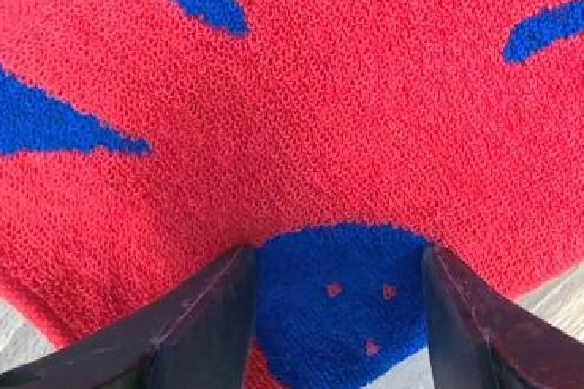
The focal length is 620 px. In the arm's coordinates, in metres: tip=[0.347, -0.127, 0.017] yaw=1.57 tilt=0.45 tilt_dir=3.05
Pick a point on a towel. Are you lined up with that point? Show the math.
Towel: at (337, 37)
Going straight down, the gripper lands at: (337, 256)
Offset right in the image ≈ 0.001 m
Offset up in the image ≈ 0.053 m
Image right, in the arm's axes = (cos(yaw), sin(yaw)) = (cos(1.57), sin(1.57)) = (0.001, 1.000)
Image up, in the arm's axes = (-sin(yaw), cos(yaw)) = (-1.000, 0.001)
Move = offset right × image right + offset up × image up = 0.001 × (0.001, 1.000) + 0.053 × (-1.000, 0.001) = (-0.053, 0.001) m
New position = tip + move = (0.347, -0.127) + (-0.053, 0.001) = (0.294, -0.126) m
Length of the move = √((-0.053)² + 0.001²) = 0.053 m
Lined up (within 0.02 m)? 0.053 ≥ 0.02, so no
